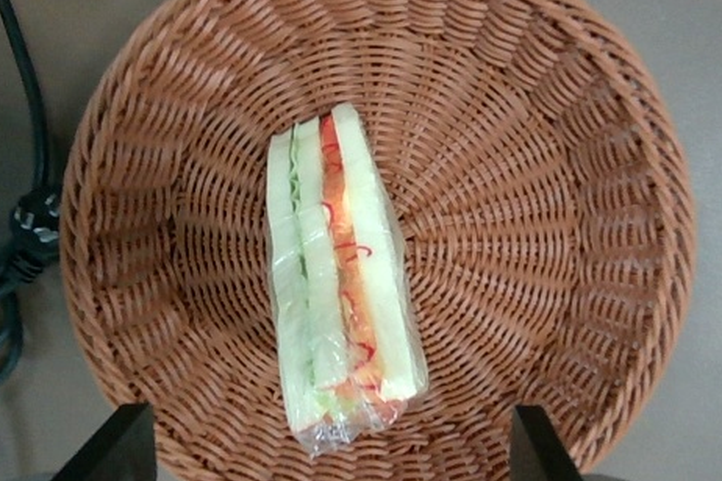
up/down move to align with the sandwich at (339, 280) (tool frame) - Up: 1.6 centimetres.
forward distance from the fingertips along the tool axis to the sandwich at (339, 280) - 7.7 centimetres.
